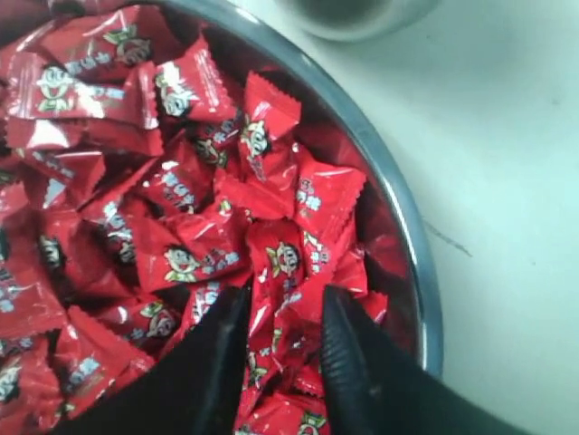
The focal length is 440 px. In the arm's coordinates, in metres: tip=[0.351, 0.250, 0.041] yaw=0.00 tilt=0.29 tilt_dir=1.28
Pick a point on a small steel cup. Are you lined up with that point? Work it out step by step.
Small steel cup: pixel (353, 14)
Where the gripper would land: (276, 282)
Offset right in the picture: about 0.022 m
Offset up in the picture: about 0.087 m
Picture right, in the arm's axes = (cos(yaw), sin(yaw)) = (cos(0.00), sin(0.00)) = (1.000, 0.000)
Picture up, in the arm's axes = (-sin(yaw), cos(yaw)) = (0.000, 1.000)
Move = offset right * picture right + offset up * picture up = 0.022 * (1.000, 0.000) + 0.087 * (0.000, 1.000) = (0.022, 0.087) m
Goal = tip + move = (0.351, 0.250) + (0.022, 0.087) = (0.373, 0.337) m
Distance to move = sqrt(0.022^2 + 0.087^2) = 0.090 m
Lined up (within 0.02 m)? 0.090 >= 0.02, so no
